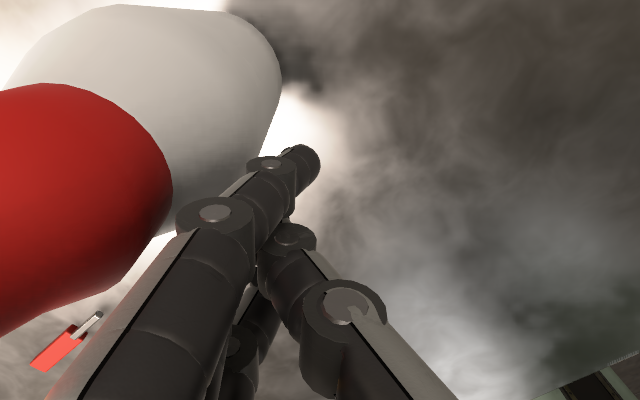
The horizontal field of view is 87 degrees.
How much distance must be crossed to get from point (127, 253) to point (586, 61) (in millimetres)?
316

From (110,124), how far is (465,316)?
0.389 m

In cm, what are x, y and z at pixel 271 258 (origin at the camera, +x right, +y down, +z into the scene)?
(-1.5, 1.8, 10.2)

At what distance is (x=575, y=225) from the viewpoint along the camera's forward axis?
1.039 feet

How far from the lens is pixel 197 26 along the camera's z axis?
0.127 m

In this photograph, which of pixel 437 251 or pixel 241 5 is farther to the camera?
pixel 437 251

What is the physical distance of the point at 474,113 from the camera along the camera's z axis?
0.865ft

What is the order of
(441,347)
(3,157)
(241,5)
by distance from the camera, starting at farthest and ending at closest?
1. (441,347)
2. (241,5)
3. (3,157)

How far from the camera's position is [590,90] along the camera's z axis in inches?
10.13

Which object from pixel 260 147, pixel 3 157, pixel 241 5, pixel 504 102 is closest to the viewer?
pixel 3 157

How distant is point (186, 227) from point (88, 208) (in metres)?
0.020

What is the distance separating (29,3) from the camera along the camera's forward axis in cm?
22.2

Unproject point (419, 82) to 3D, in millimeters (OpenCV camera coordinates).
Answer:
(75, -88, 252)

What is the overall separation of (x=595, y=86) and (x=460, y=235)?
156 mm

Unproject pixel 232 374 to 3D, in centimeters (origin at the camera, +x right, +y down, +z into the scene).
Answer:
(-2.4, 4.8, 9.2)

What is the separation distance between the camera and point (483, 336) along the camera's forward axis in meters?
0.388

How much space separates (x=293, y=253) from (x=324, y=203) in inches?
7.84

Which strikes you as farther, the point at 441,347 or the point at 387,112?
the point at 441,347

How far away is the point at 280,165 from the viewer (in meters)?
0.106

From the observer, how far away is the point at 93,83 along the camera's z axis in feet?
0.289

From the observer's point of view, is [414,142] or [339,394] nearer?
[339,394]

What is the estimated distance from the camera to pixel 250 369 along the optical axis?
0.097 m
